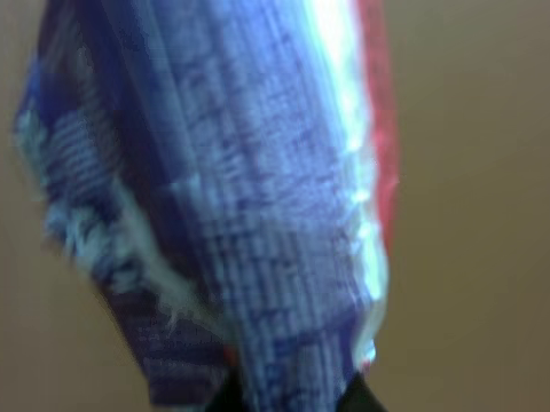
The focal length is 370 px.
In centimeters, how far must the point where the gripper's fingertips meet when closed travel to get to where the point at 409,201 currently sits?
32.3

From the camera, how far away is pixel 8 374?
37.2 cm

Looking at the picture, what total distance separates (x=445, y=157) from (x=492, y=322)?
0.240 metres

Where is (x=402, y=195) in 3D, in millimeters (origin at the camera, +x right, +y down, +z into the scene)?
(133, -11, 381)

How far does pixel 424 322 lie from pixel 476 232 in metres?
0.127

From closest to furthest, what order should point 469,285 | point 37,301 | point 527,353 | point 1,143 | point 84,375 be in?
1. point 1,143
2. point 37,301
3. point 84,375
4. point 469,285
5. point 527,353

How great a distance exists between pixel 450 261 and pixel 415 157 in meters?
0.139

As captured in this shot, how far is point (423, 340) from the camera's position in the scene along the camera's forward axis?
45.7 cm

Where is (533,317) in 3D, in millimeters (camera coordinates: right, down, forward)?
(334, 145, 461)

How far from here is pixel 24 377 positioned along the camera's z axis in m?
0.376

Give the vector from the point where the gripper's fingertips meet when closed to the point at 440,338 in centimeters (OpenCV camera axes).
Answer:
(20.5, 13.3, 36.4)

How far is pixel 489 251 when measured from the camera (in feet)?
1.373

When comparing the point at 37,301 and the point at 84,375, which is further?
the point at 84,375

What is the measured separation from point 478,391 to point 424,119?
15.69 inches

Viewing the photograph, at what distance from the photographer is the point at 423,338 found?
0.455m

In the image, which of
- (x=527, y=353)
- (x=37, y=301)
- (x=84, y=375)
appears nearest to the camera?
(x=37, y=301)

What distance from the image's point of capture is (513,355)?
0.483 metres

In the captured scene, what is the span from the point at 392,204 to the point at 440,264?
0.104m

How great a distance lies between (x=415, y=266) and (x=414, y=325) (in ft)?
0.277

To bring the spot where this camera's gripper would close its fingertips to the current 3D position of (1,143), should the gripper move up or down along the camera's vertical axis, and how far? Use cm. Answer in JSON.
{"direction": "up", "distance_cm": 8.5}

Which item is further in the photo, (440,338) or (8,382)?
(440,338)

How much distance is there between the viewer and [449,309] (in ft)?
1.454

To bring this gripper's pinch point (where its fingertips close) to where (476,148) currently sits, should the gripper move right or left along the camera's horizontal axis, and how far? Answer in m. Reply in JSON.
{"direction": "right", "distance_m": 0.202}

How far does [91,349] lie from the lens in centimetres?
38.2

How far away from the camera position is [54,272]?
1.151ft

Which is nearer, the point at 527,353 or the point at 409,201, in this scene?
the point at 409,201

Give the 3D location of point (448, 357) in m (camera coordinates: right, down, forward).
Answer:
(0.227, 0.198, 0.472)
